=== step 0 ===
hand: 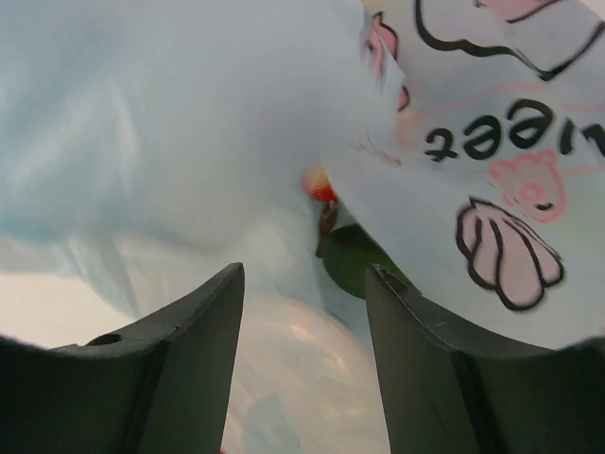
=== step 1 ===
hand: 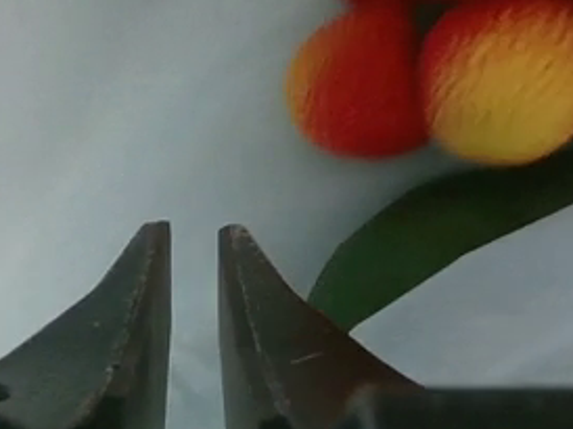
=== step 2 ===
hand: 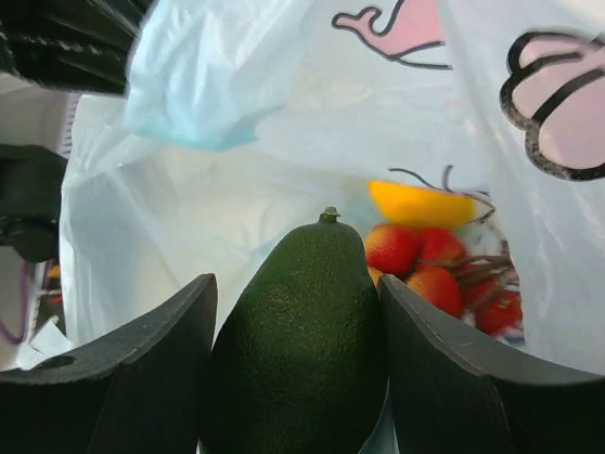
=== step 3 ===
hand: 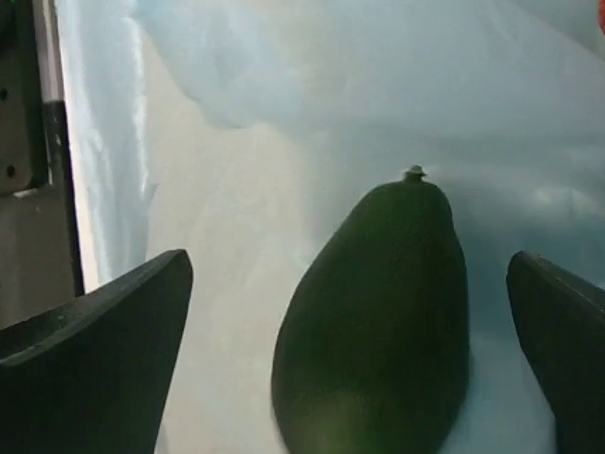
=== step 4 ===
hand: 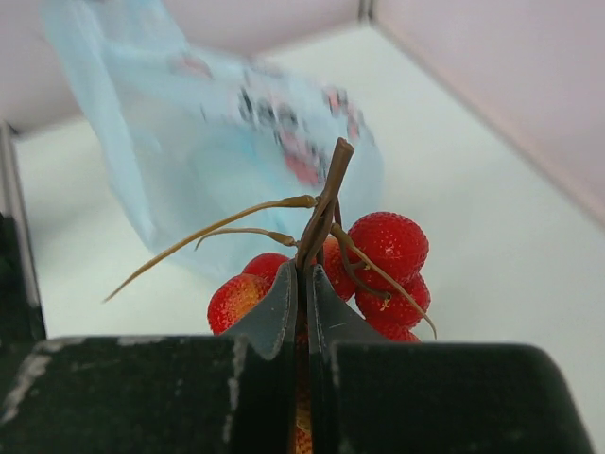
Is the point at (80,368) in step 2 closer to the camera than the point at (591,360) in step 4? Yes.
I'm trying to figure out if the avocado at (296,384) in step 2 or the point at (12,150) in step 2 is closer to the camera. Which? avocado at (296,384) in step 2
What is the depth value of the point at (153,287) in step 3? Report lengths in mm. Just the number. 118
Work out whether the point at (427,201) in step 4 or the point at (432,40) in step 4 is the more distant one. point at (432,40) in step 4
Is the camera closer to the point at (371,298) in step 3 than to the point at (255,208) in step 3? Yes.
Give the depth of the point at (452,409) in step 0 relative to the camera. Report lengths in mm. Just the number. 66
